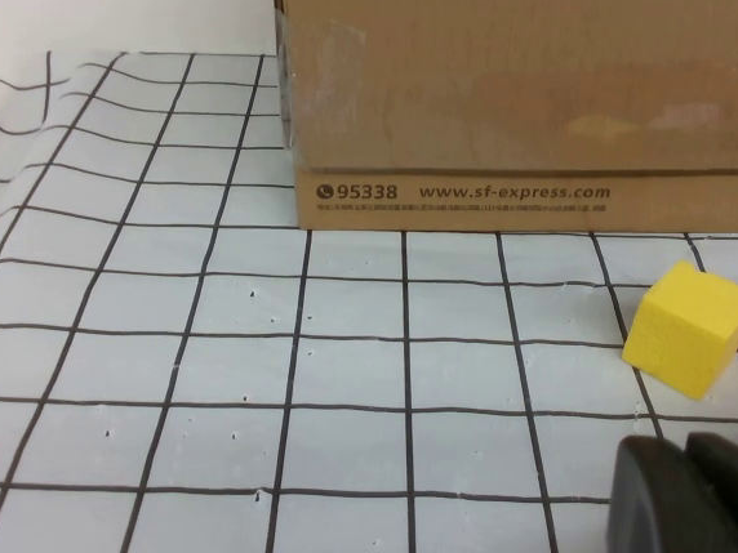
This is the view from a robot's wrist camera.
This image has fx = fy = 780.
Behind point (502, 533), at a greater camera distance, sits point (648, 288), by 0.109 meters.
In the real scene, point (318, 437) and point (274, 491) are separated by 0.030 meters, point to point.
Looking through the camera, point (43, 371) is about 0.337 meters away.
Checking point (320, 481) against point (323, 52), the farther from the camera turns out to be point (323, 52).
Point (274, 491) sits 0.292 meters from the camera.
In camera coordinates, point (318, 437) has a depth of 0.312 meters.
